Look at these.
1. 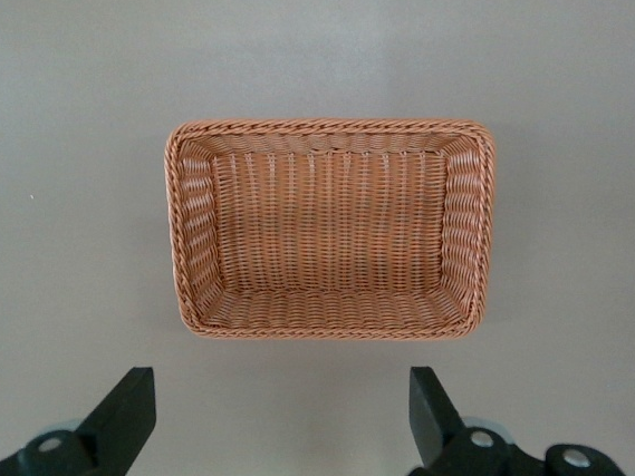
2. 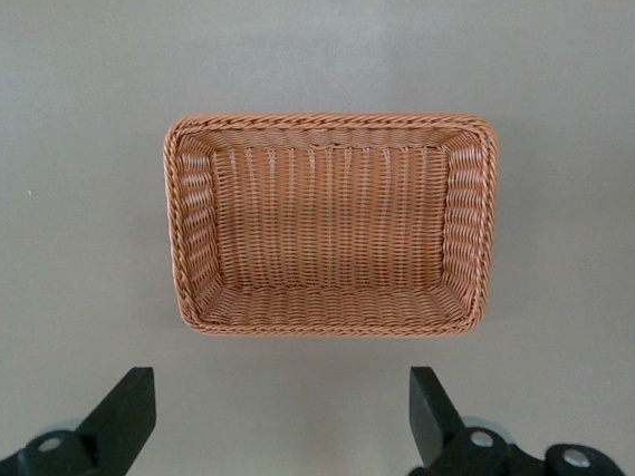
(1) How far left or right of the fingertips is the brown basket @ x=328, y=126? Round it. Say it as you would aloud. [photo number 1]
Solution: Three centimetres right
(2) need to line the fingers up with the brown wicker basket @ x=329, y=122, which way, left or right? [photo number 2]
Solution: Right
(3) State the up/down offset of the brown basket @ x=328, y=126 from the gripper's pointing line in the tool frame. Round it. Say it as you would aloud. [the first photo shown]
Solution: Thirteen centimetres up
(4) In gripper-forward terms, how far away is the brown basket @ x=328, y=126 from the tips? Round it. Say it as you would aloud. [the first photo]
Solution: Twenty-nine centimetres
